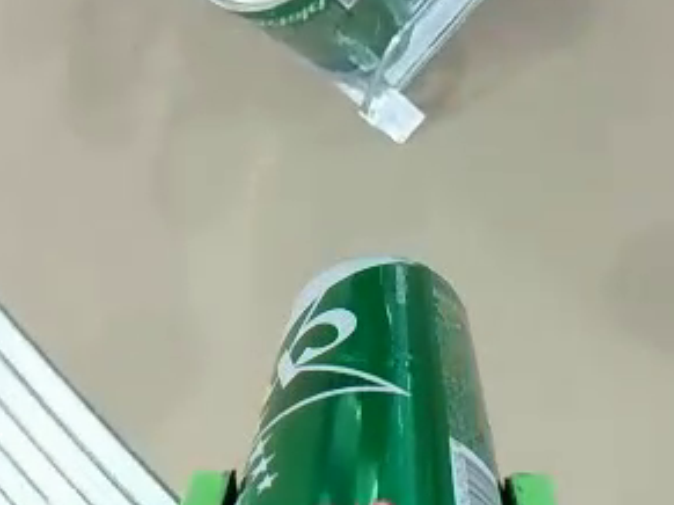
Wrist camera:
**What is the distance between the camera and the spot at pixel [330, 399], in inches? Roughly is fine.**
5 in

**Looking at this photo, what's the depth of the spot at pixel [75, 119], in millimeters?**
441 mm

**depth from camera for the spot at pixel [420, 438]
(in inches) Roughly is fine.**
5 in

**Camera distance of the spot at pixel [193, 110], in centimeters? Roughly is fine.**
42 cm

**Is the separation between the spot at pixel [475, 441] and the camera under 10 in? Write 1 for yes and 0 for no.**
1

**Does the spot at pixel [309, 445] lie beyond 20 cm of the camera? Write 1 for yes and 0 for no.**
0

